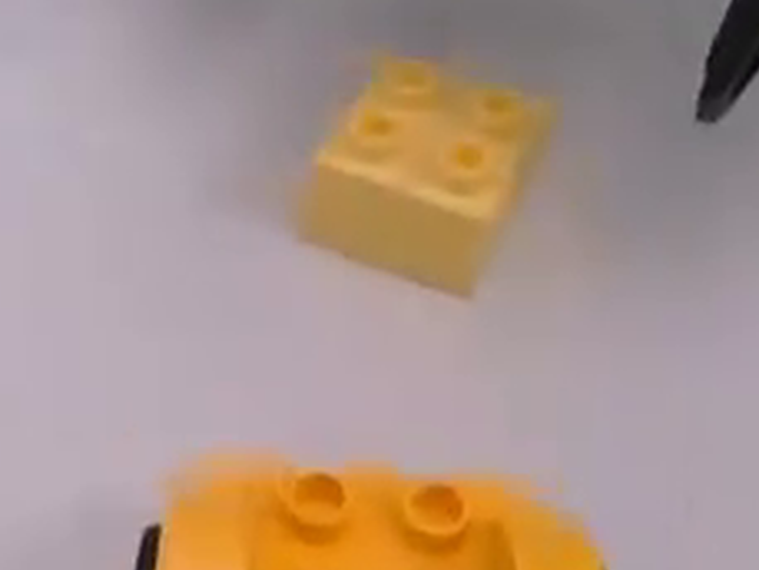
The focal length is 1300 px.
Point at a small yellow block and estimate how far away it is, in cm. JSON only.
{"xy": [419, 173], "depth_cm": 22.1}
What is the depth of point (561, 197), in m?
0.250
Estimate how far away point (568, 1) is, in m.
0.289
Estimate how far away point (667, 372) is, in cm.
22.4
